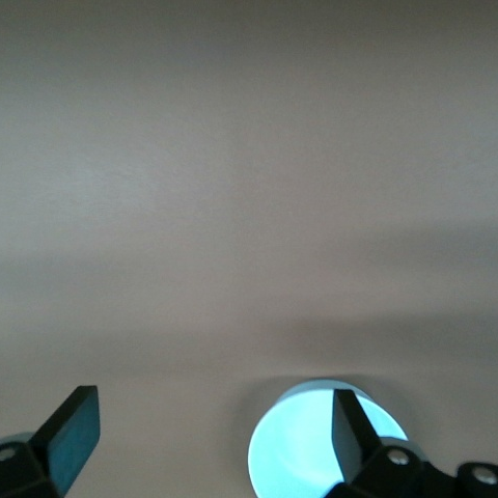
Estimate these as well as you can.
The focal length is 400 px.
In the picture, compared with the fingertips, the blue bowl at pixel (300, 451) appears lower.
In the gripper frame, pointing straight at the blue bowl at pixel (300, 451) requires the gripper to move down.
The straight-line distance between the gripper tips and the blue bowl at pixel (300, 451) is 21.5 centimeters.
